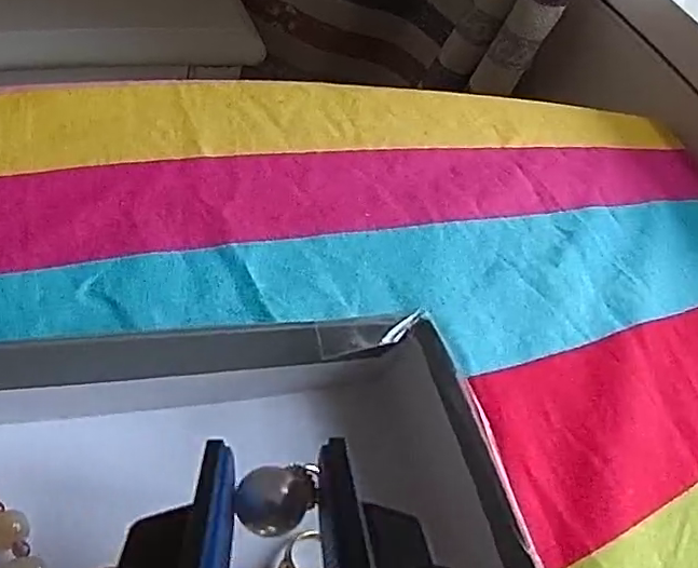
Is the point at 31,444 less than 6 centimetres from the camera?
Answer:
No
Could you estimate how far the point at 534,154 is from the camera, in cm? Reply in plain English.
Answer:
The point at 534,154 has a depth from the camera of 31 centimetres.
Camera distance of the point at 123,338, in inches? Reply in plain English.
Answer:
The depth of the point at 123,338 is 6 inches.
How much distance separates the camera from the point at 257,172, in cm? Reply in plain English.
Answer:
The point at 257,172 appears at a camera distance of 24 centimetres.
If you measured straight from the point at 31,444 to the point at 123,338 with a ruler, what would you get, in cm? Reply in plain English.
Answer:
Going straight from the point at 31,444 to the point at 123,338 covers 4 centimetres.
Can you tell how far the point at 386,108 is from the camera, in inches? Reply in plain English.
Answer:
The point at 386,108 appears at a camera distance of 12 inches.
